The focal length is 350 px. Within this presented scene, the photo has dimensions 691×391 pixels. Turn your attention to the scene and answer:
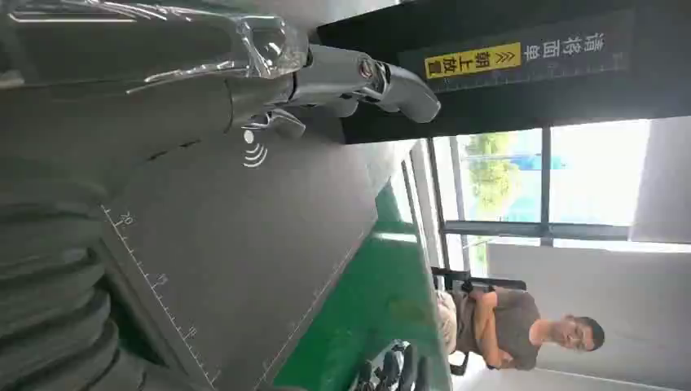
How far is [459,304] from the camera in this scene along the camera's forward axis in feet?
5.789

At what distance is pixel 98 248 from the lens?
213 millimetres

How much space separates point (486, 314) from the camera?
66.73 inches
